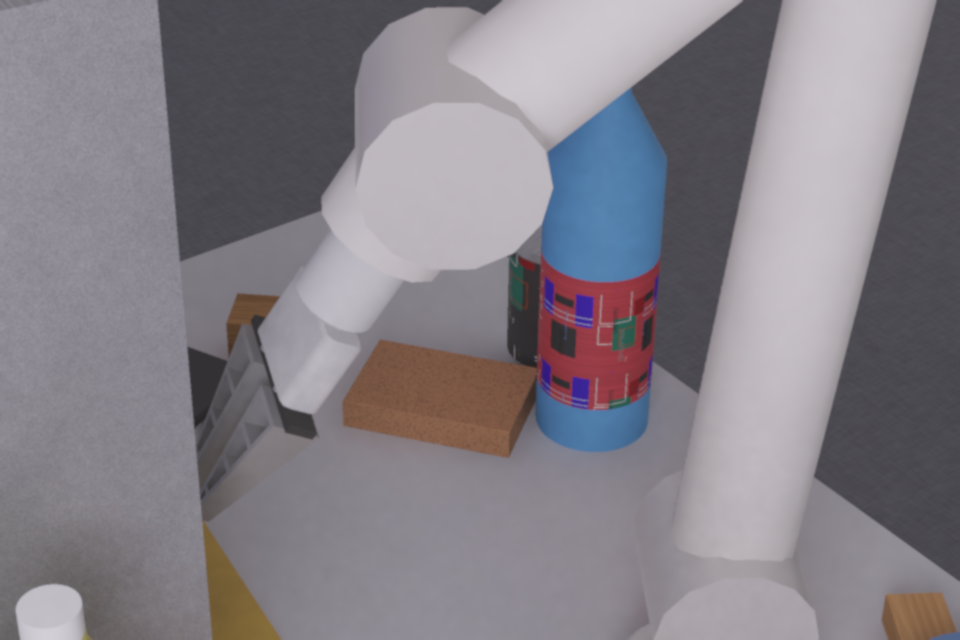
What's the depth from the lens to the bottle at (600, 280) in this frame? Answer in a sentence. The distance between the lens and the bottle at (600, 280) is 1.46 meters.
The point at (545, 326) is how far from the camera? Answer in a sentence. The range from the camera to the point at (545, 326) is 1.51 meters.
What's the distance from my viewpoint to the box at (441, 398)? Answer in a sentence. Seen from the camera, the box at (441, 398) lies at a depth of 1.56 meters.
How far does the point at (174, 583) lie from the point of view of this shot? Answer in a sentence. The z-distance from the camera to the point at (174, 583) is 1.07 meters.
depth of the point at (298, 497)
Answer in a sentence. Relative to the camera, the point at (298, 497) sits at a depth of 1.50 meters.
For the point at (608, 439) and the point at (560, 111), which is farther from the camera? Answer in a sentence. Out of the point at (608, 439) and the point at (560, 111), the one further from the camera is the point at (608, 439).
